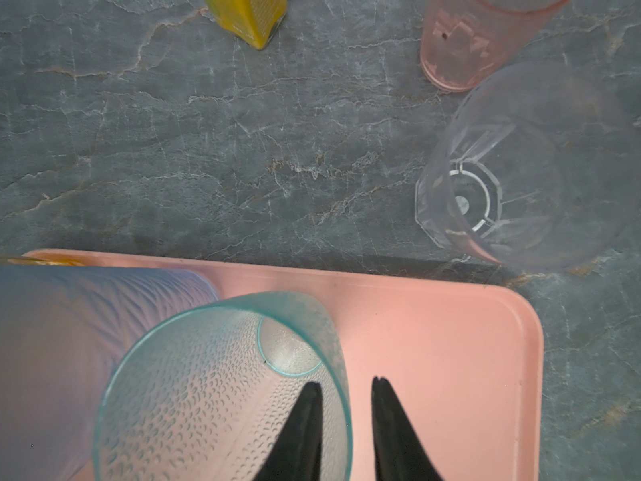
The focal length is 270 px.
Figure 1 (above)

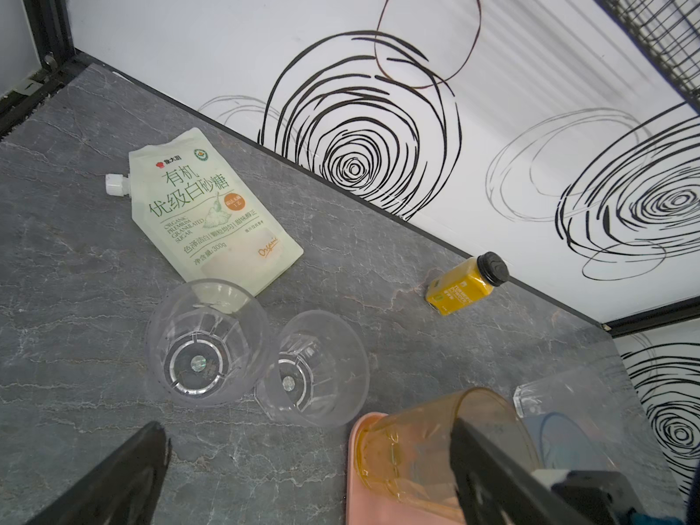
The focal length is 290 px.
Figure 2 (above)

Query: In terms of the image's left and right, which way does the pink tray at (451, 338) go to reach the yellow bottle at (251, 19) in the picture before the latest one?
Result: Left.
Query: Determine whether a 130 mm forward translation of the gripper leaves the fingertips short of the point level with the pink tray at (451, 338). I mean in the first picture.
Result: No.
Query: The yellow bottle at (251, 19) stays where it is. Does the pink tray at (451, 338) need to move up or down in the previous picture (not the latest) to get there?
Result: Up.
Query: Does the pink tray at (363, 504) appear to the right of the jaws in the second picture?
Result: Yes.
